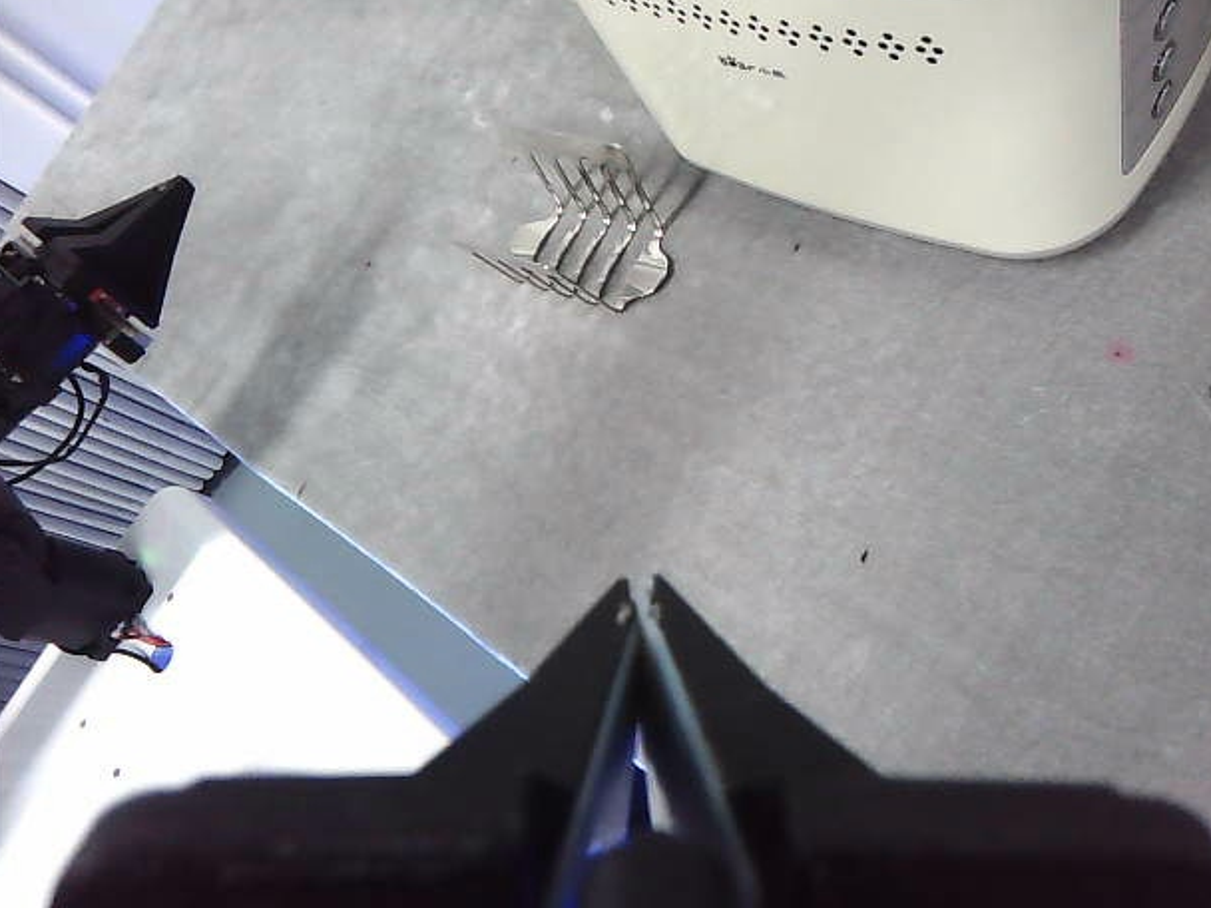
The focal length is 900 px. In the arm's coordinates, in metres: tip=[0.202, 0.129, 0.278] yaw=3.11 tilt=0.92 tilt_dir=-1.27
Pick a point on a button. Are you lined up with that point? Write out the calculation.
Button: at (1172, 6)
Where the gripper would land if lowered straight down: (915, 808)
Error right in the picture: about 0.132 m
Error up in the picture: about 0.235 m
Picture right, in the arm's axes = (cos(yaw), sin(yaw)) = (cos(3.11), sin(3.11)) = (-1.000, 0.032)
Picture up, in the arm's axes = (-sin(yaw), cos(yaw)) = (-0.032, -1.000)
Move = error right * picture right + error up * picture up = 0.132 * (-1.000, 0.032) + 0.235 * (-0.032, -1.000) = (-0.140, -0.231) m
Goal = tip + move = (0.202, 0.129) + (-0.140, -0.231) = (0.062, -0.102) m
Length of the move = sqrt((-0.140)^2 + (-0.231)^2) = 0.270 m
Lined up (within 0.02 m)? 0.270 >= 0.02, so no
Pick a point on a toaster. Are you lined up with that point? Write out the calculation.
Toaster: at (986, 102)
Where the gripper would land if lowered straight down: (915, 808)
Error right in the picture: about 0.068 m
Error up in the picture: about 0.209 m
Picture right, in the arm's axes = (cos(yaw), sin(yaw)) = (cos(3.11), sin(3.11)) = (-1.000, 0.032)
Picture up, in the arm's axes = (-sin(yaw), cos(yaw)) = (-0.032, -1.000)
Move = error right * picture right + error up * picture up = 0.068 * (-1.000, 0.032) + 0.209 * (-0.032, -1.000) = (-0.075, -0.207) m
Goal = tip + move = (0.202, 0.129) + (-0.075, -0.207) = (0.127, -0.078) m
Length of the move = sqrt((-0.075)^2 + (-0.207)^2) = 0.220 m
Lined up (within 0.02 m)? 0.220 >= 0.02, so no
